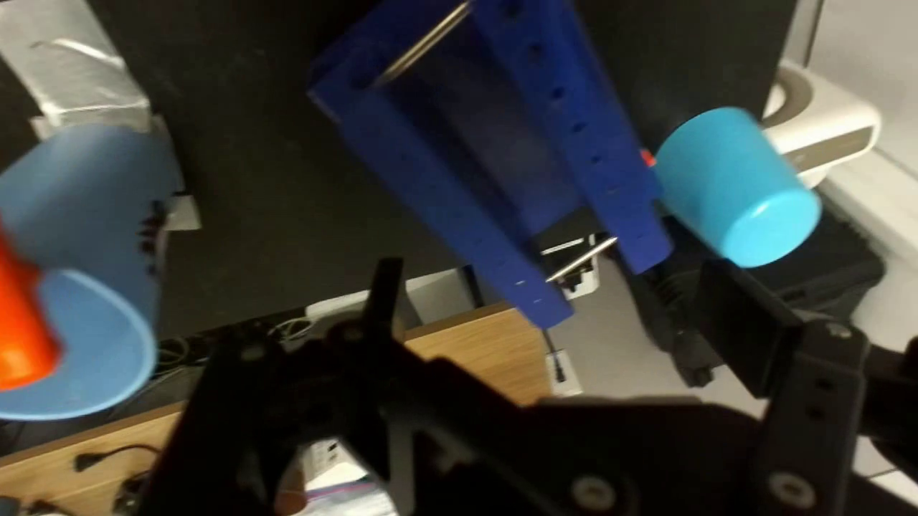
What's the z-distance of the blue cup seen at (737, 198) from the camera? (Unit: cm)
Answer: 30.3
